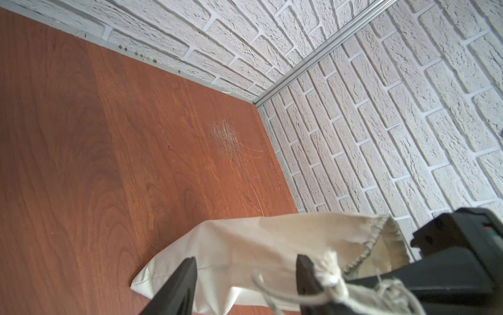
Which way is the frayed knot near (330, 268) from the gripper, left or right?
right

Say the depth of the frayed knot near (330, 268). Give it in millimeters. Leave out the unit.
75

